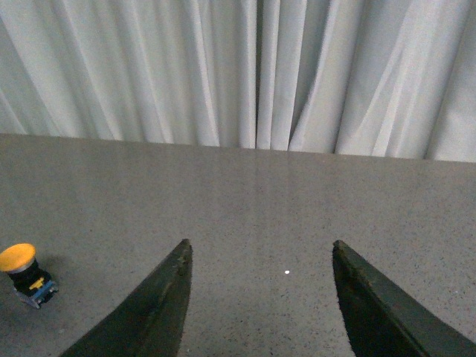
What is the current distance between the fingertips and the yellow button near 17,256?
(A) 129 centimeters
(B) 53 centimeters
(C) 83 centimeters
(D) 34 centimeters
D
